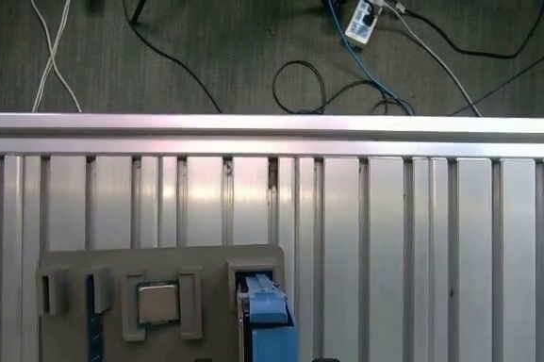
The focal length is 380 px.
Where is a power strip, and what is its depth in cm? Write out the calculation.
Position in the image: (362, 24)
Edges: (352, 17), (374, 27)
Apparent size = sqrt((374 - 352)^2 + (27 - 17)^2) = 24 px
Actual size ≈ 7.8 cm
Depth = focal length * actual size / apparent size = 380 * 7.8 / 24 = 123.5 cm
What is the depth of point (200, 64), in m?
1.184
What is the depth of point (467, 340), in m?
0.330
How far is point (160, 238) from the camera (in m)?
0.327
